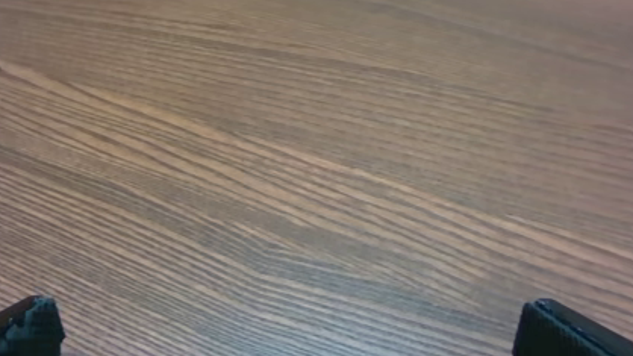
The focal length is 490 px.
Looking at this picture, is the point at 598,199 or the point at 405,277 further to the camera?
the point at 598,199

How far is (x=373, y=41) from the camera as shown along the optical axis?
42.0cm

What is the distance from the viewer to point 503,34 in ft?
1.466

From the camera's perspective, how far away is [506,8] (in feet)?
1.571

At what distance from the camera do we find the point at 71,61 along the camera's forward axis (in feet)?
1.205

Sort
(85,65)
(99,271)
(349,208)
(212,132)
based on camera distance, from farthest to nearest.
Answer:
1. (85,65)
2. (212,132)
3. (349,208)
4. (99,271)

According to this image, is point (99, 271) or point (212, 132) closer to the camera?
point (99, 271)

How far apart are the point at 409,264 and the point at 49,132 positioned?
0.799ft

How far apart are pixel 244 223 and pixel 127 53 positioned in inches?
7.61

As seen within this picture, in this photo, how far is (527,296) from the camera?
0.267 meters

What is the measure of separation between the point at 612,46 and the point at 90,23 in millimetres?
464

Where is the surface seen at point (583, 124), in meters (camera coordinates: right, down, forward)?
(0.195, -0.039, 0.368)

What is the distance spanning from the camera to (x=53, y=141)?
309mm

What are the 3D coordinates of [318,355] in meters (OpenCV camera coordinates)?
(0.001, 0.082, 0.235)

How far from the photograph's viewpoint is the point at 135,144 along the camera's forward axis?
0.315 m

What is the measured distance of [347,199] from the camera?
0.300 metres

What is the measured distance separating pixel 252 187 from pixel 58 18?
10.13 inches

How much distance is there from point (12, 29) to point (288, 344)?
350 millimetres

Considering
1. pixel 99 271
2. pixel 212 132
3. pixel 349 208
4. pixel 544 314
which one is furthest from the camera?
pixel 212 132

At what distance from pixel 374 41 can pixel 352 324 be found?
0.259 metres

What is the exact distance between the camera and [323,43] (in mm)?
412

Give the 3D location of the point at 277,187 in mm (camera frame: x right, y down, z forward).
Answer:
(-24, 5, 301)

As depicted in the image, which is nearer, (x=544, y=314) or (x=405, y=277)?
(x=544, y=314)
